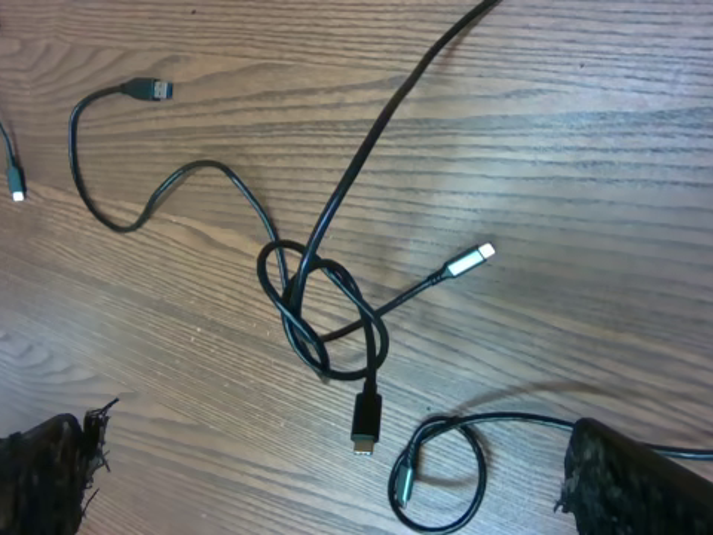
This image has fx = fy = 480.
### gap between jaw tips and the plug seen at x=146, y=88?
A) 0.351 m
B) 0.169 m
A) 0.351 m

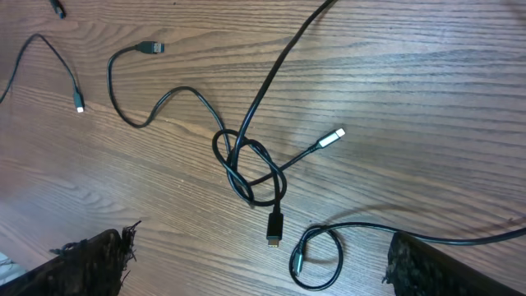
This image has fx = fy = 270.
### gap between jaw tips and the plug seen at x=150, y=48?
A) 0.707 m
B) 0.350 m
C) 0.497 m
B) 0.350 m

